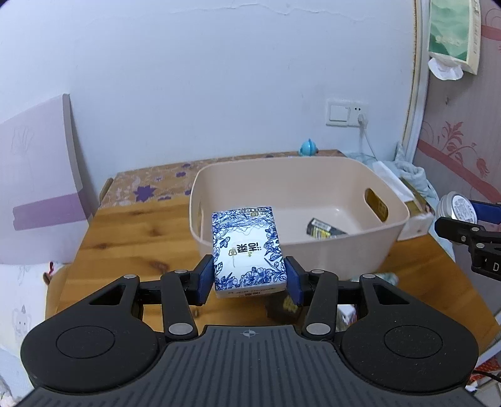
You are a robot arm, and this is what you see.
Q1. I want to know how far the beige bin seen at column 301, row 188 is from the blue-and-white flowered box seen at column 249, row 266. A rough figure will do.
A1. ~32 centimetres

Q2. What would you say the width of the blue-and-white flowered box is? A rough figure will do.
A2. ~4 centimetres

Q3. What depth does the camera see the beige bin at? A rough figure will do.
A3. ~43 centimetres

